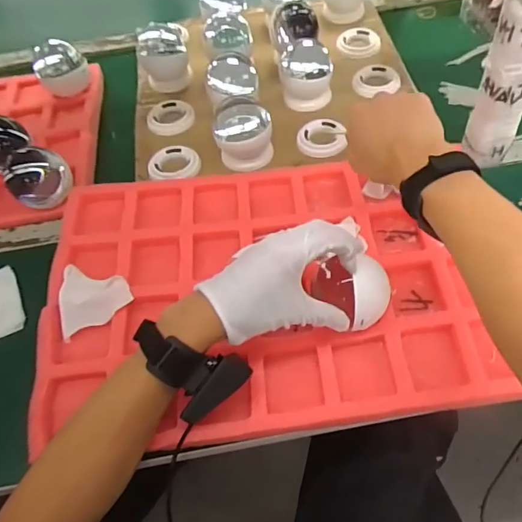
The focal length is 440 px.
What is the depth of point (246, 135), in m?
0.55
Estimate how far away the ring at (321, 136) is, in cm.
62.7
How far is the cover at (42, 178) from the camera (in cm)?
54.9
